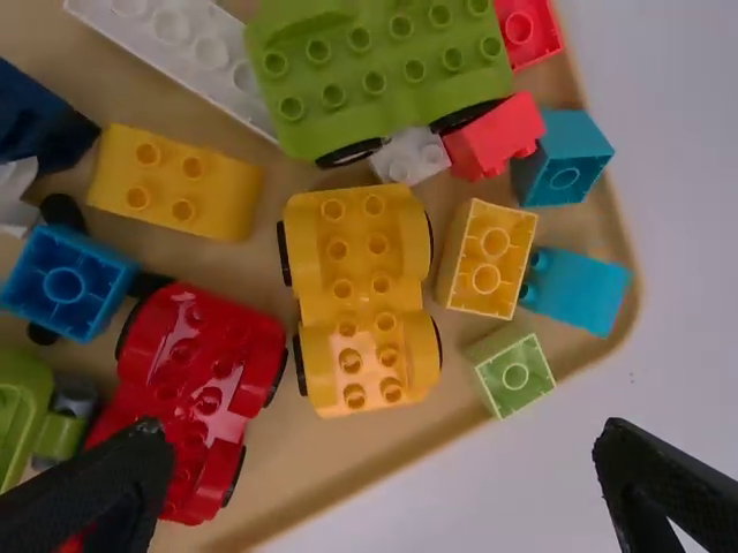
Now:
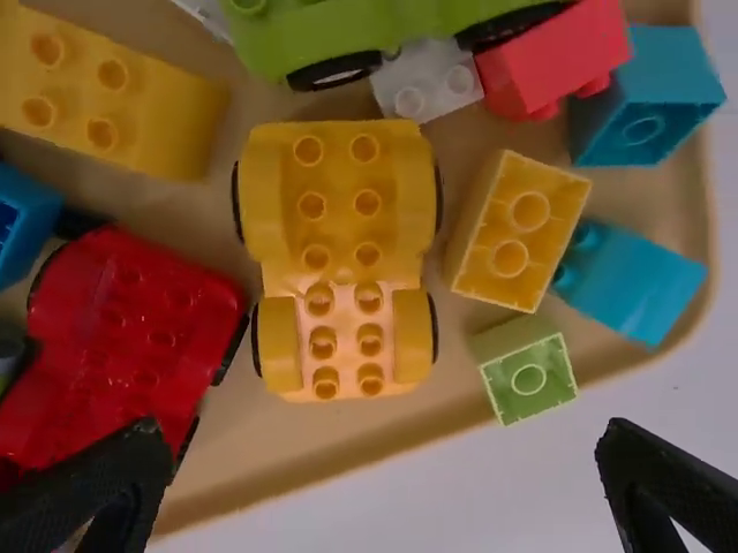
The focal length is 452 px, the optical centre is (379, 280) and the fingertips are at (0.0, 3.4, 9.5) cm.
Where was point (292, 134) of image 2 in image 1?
[319, 199]
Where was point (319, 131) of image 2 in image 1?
[340, 196]
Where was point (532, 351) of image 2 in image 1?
[514, 352]
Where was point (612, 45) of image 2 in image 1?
[533, 123]
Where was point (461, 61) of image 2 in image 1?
[433, 142]
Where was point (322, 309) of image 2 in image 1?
[349, 331]
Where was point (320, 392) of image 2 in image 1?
[351, 405]
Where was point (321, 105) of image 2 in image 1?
[333, 178]
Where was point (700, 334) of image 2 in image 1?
[640, 325]
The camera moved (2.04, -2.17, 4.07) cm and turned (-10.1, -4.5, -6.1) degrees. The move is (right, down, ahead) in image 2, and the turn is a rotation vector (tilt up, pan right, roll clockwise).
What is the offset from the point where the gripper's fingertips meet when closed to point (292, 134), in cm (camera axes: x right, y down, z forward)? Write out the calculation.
Match in image 1: (319, 199)
Lens distortion: small
Corrected for the turn = (319, 199) rotated by (10.1, 4.5, 6.1) degrees = (366, 110)
Parallax in x = 366 - 292 = 74 px
Pixels from centre = 366 - 379 = -13 px
Depth = (focal length * move right - pixels from centre * move ahead) / parallax = (452 * 2.04 - (-13) * 4.07) / 74 = (922.08 - (-52.91)) / 74 = 974.99 / 74 = 13.2 cm
Right of the camera = (x - centre x) * depth / focal length = (292 - 379) * 13.2 / 452 = -2.5 cm
Down from the camera = (y - centre y) * depth / focal length = (134 - 280) * 13.2 / 452 = -4.3 cm
From the fingertips = (right, down, depth) - fingertips = (-2.5, -4.3, 13.2) - (0.0, 3.4, 9.5) = (-2.5, -7.7, 3.7) cm
Between the fingers? no
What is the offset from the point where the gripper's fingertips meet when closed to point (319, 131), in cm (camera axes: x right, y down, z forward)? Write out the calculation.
Match in image 1: (340, 196)
Lens distortion: small
Corrected for the turn = (340, 196) rotated by (10.1, 4.5, 6.1) degrees = (389, 108)
Parallax in x = 389 - 319 = 70 px
Pixels from centre = 389 - 379 = 10 px
Depth = (focal length * move right - pixels from centre * move ahead) / parallax = (452 * 2.04 - 10 * 4.07) / 70 = (922.08 - 40.7) / 70 = 881.38 / 70 = 12.6 cm
Right of the camera = (x - centre x) * depth / focal length = (319 - 379) * 12.6 / 452 = -1.7 cm
Down from the camera = (y - centre y) * depth / focal length = (131 - 280) * 12.6 / 452 = -4.2 cm
From the fingertips = (right, down, depth) - fingertips = (-1.7, -4.2, 12.6) - (0.0, 3.4, 9.5) = (-1.7, -7.6, 3.1) cm
Between the fingers? no
